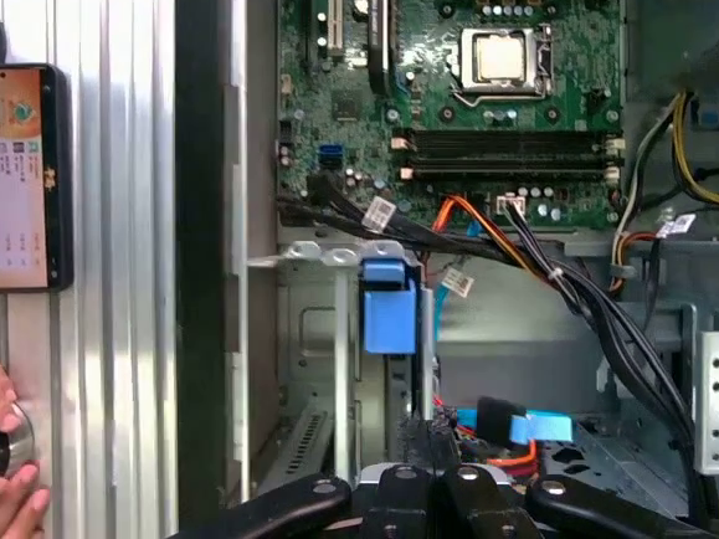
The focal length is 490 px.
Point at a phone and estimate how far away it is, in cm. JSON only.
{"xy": [37, 262], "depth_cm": 35.6}
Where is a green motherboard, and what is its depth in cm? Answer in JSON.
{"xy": [448, 67], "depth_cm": 35.0}
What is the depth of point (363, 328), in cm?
21.1
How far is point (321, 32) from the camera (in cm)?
34.5
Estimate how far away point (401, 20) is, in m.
0.351
